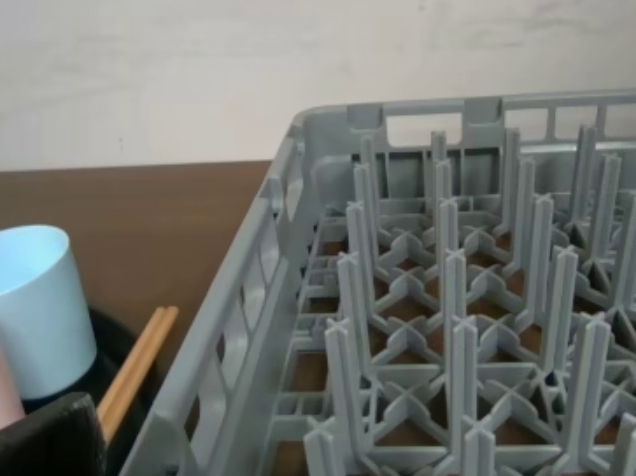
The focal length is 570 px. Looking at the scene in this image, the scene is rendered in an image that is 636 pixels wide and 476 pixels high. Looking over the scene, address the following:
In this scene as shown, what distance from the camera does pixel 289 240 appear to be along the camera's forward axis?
375 mm

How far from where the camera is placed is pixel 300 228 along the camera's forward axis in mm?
411

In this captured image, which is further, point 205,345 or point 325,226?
point 325,226

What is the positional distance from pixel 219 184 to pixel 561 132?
1.145 feet

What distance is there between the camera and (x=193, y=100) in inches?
25.06

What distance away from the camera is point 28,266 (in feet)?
1.203

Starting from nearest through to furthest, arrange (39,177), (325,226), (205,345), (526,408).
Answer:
(205,345) < (526,408) < (325,226) < (39,177)

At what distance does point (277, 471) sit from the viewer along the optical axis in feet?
0.947

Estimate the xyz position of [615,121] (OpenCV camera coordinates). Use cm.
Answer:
(24.9, -9.7, 45.0)

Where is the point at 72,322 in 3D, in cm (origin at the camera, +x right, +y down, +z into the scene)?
(-14.5, 5.0, 35.5)

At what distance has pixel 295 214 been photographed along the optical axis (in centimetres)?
39.9

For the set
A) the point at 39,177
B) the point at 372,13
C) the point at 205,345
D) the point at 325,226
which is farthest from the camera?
the point at 39,177

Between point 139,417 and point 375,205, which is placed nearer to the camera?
point 139,417

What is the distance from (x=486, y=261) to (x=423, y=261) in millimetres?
47

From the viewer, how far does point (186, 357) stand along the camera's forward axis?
0.227 m

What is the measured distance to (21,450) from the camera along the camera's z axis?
0.080 meters

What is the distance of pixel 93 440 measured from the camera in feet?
0.325

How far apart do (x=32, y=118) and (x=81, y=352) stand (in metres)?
0.419

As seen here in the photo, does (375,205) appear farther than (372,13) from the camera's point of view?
No

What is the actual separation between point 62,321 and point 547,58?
49.2cm

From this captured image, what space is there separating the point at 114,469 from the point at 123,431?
0.080 feet

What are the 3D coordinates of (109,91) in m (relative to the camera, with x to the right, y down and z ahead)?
(-0.230, -0.163, 0.648)

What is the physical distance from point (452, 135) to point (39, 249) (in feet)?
1.084
